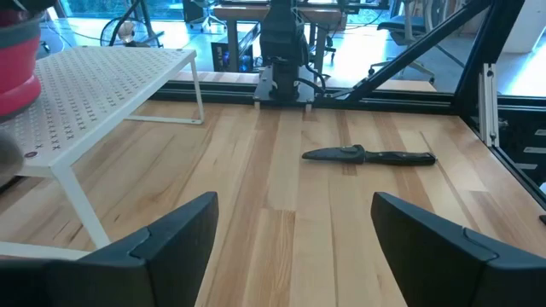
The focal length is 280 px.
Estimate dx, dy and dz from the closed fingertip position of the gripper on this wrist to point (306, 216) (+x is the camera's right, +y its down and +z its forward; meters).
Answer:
(0.030, 0.056, 0.236)

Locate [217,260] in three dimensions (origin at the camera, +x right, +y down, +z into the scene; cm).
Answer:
(-6.2, 11.2, 29.5)

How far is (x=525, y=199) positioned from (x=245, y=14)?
5.398ft

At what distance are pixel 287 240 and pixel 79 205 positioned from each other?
20.7cm

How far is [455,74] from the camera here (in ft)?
9.332

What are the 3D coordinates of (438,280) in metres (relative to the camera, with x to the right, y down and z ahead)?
(0.042, 0.032, 0.071)

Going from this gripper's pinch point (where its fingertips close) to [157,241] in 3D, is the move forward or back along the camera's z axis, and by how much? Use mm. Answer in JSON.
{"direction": "back", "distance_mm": 45}

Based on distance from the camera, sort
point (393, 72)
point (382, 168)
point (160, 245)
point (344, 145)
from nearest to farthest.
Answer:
point (160, 245)
point (382, 168)
point (344, 145)
point (393, 72)

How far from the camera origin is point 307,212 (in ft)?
1.145

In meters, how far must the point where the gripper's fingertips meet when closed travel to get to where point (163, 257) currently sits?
0.059

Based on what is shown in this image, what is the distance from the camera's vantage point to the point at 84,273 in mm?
40

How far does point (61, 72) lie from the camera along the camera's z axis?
368 mm

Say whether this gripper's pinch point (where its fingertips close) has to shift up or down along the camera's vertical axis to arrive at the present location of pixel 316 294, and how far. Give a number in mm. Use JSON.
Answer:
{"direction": "down", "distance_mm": 115}

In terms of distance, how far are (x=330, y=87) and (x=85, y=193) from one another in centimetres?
50.3

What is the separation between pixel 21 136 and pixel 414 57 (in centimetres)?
56.7

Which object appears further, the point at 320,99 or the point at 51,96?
the point at 320,99

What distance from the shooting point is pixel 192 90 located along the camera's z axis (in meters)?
0.623

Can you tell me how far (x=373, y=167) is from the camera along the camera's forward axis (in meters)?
0.423

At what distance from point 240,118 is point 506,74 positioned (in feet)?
11.523

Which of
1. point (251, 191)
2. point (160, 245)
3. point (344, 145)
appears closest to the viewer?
point (160, 245)

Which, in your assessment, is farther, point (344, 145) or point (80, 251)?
point (344, 145)

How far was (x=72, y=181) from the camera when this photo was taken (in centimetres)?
23.1

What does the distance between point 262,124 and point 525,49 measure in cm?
446.8

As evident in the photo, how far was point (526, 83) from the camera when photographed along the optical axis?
266.0cm

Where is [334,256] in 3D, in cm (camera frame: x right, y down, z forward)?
(6.5, 10.9, 29.9)

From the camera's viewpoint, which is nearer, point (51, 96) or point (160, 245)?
point (160, 245)

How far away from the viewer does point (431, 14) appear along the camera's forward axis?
2589mm
